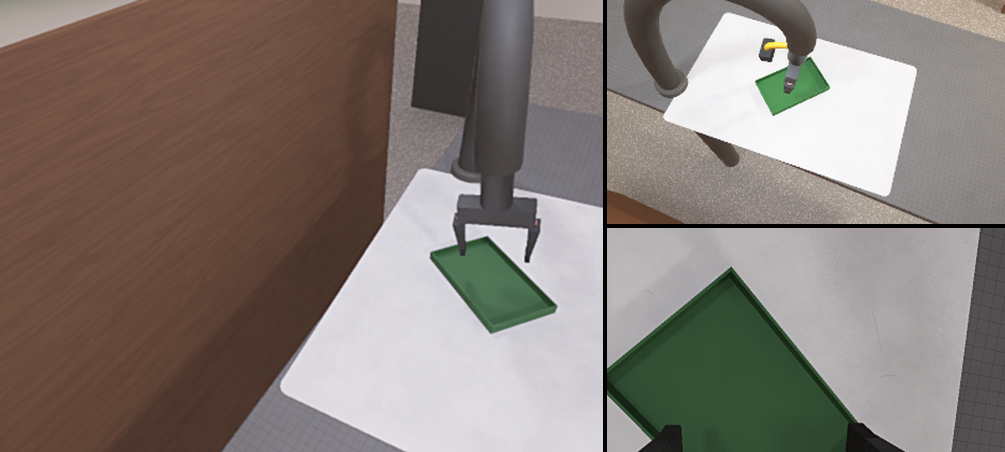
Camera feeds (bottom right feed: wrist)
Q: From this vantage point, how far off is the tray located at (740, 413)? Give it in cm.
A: 18.3 centimeters.
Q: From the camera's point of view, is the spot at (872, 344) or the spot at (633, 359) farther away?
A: The spot at (872, 344).
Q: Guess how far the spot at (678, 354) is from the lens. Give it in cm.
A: 16.9 centimeters.
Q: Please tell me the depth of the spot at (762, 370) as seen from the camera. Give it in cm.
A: 19.2 centimeters.
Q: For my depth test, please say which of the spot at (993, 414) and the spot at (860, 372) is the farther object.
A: The spot at (993, 414).
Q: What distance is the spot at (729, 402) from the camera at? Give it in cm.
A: 18.0 centimeters.
